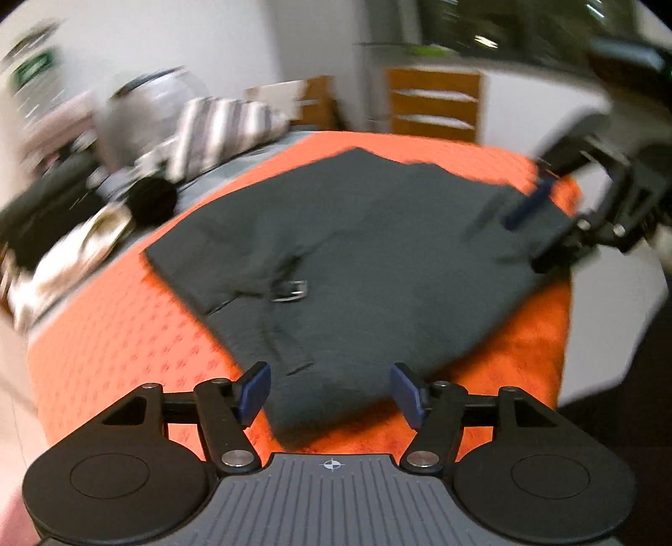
- the dark grey garment at x=357, y=252 z distance from camera: 0.31 meters
- farther from viewpoint the wooden shelf at x=433, y=105 vs the orange bedspread at x=126, y=336: the wooden shelf
- depth offset the spot at x=491, y=179 relative to the metal belt buckle at x=292, y=290: 0.14 meters
- relative depth the striped pillow at x=223, y=126 wrt the spot at x=173, y=325: 0.35 meters
- the spot at x=166, y=119 depth estimate: 0.71 meters
- the spot at x=521, y=166 vs the spot at x=535, y=117 farther: the spot at x=535, y=117
- distance from camera to the spot at x=533, y=202: 0.19 meters
- the spot at x=351, y=216 z-depth: 0.36 meters
